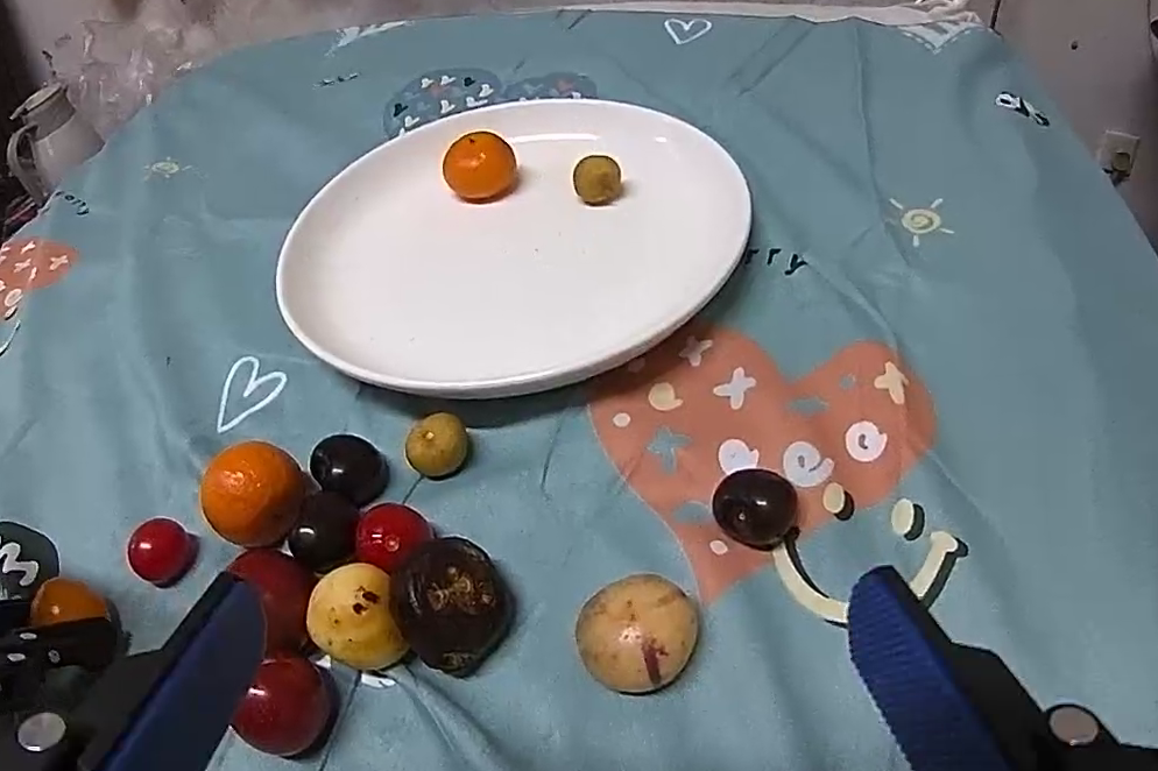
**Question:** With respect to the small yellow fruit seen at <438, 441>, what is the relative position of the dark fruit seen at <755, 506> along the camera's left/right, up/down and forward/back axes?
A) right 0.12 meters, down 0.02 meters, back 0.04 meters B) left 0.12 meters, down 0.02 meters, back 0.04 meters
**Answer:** A)

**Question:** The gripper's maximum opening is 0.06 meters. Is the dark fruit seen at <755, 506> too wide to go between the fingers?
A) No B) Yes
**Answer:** A)

